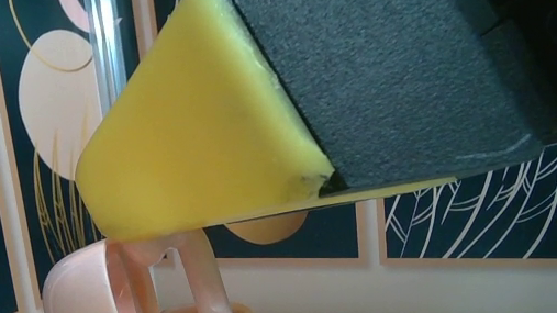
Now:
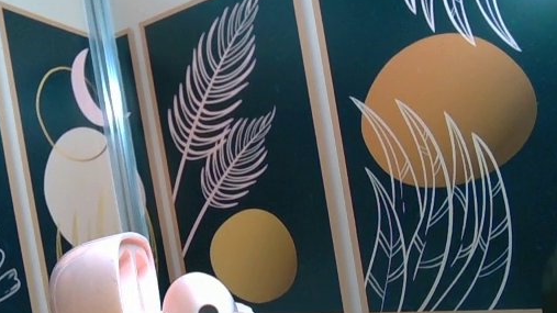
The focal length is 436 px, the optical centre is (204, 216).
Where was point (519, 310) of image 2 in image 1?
[554, 259]
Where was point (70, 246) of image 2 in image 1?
[50, 171]
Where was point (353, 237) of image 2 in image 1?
hidden
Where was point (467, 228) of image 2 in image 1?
[511, 168]
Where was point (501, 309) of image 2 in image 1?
[537, 257]
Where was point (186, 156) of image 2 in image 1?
hidden
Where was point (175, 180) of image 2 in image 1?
hidden
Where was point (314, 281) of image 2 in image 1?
[328, 222]
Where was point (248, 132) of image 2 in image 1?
hidden
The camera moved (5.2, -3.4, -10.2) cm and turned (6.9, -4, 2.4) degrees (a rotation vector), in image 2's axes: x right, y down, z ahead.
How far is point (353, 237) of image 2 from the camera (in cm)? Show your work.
Match in image 1: hidden, so can't triangulate
Depth by eye ~ 73.9 cm
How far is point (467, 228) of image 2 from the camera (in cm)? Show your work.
Match in image 1: (511, 168)
Lens distortion: small
Corrected for the turn = (511, 168) rotated by (-6.9, 4, -2.4) degrees = (555, 206)
Shift in x = 555 - 467 = 88 px
Pixels from centre = 555 - 204 = 351 px
Depth = (focal length * move right - pixels from centre * move ahead) / shift = (436 * 5.2 - 351 * (-10.2)) / 88 = (2267.2 - (-3580.2)) / 88 = 5847.4 / 88 = 66.4 cm
